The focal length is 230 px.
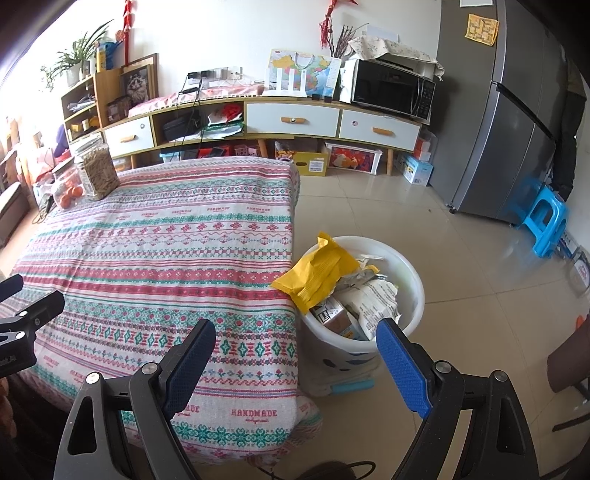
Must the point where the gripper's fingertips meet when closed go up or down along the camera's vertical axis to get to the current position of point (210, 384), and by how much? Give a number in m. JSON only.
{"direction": "down", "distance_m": 0.080}

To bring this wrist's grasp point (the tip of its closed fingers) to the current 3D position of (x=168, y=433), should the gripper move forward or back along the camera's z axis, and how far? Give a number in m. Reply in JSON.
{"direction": "back", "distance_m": 0.089}

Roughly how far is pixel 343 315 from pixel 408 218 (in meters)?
0.886

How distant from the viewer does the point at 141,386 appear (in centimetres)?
5.4

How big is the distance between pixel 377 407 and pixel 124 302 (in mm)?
541

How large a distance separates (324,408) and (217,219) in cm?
44.4

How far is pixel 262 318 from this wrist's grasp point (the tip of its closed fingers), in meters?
0.121

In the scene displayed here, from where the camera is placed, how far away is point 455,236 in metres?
0.906

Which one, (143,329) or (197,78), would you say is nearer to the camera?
(143,329)

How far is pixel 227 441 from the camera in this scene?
0.474 ft

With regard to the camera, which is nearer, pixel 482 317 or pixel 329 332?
pixel 329 332

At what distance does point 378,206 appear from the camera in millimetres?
1000

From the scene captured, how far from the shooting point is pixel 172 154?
1.056m

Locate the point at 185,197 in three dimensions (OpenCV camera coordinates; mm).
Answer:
(-215, -120, 392)

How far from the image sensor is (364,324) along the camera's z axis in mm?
263

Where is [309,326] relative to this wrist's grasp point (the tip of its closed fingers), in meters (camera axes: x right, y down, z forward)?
(0.014, 0.041, 0.126)

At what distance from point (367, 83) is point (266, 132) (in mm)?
574

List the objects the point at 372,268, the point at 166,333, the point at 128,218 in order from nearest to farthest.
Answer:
the point at 166,333 → the point at 372,268 → the point at 128,218

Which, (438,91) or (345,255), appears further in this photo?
(438,91)

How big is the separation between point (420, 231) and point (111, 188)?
1.133 m

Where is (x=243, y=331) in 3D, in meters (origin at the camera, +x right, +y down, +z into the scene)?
(-0.056, 0.076, 0.229)

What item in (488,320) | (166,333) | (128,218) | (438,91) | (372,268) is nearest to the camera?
(166,333)

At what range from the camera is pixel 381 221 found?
3.026 ft

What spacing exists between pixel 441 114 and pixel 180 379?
1557mm

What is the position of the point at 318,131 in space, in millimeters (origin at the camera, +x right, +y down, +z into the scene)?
(114, -662, 1040)

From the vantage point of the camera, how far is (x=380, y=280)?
298 mm

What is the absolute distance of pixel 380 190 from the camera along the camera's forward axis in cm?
111.7
